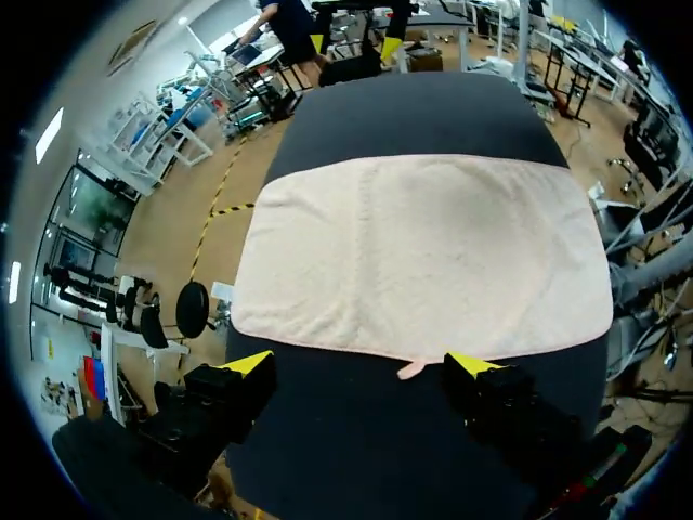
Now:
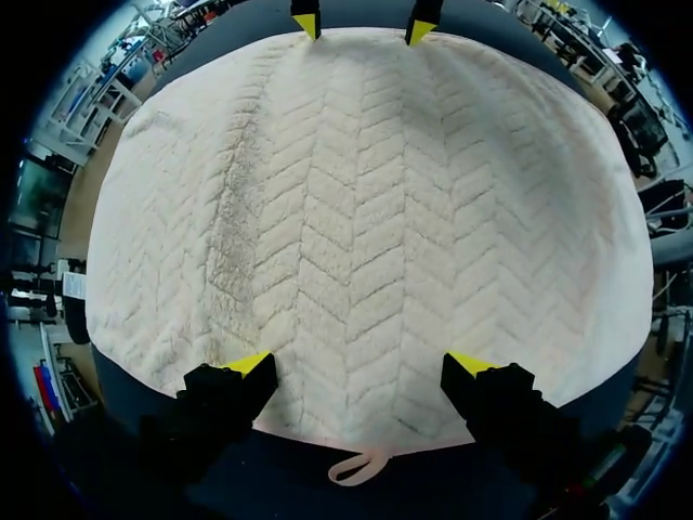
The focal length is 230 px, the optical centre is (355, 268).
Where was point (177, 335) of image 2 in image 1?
[334, 313]
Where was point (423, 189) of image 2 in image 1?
[436, 256]
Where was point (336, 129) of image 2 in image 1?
[403, 232]
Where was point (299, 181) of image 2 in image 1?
[391, 254]
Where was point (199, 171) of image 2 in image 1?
[344, 245]
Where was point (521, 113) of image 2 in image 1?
[489, 206]
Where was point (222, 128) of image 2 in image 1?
[351, 225]
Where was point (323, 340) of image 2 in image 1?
[401, 309]
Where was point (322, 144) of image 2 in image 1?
[399, 239]
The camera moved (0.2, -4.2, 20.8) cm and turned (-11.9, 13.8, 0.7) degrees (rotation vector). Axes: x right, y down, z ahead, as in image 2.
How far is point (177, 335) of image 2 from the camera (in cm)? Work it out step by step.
Match in image 1: (334, 313)
Lens distortion: too large to triangulate
Depth by eye ≈ 10.4 cm
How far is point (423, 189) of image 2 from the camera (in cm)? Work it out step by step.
Match in image 1: (436, 256)
Lens distortion: too large to triangulate
Depth by eye ≈ 10.8 cm
